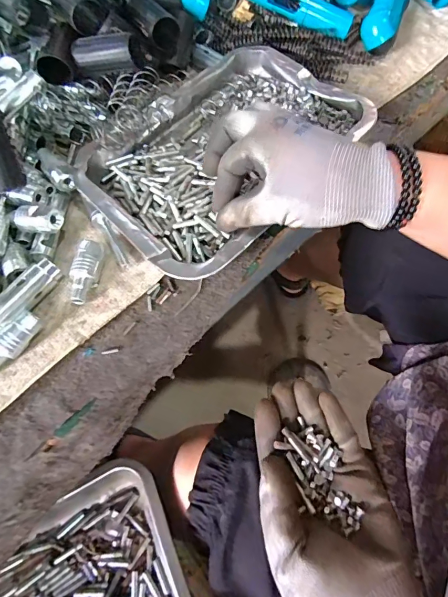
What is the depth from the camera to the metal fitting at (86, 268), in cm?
31.2
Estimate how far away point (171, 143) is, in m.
0.35
